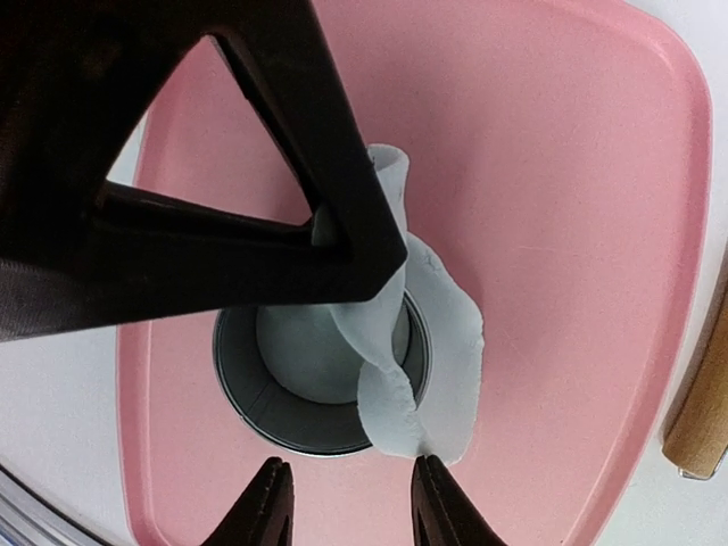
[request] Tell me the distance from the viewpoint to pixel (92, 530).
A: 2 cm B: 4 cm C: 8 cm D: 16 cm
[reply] D
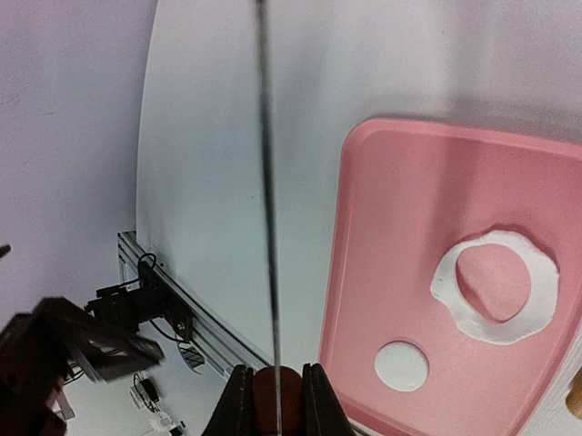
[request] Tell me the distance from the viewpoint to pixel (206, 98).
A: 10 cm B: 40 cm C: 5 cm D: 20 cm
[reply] B
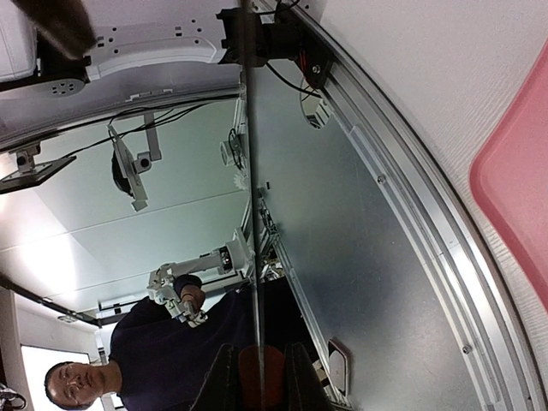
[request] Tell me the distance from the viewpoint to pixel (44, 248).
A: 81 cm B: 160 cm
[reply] B
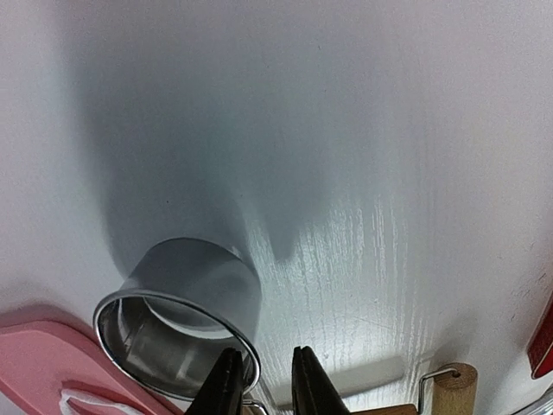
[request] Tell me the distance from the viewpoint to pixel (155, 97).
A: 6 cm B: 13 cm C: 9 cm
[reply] C
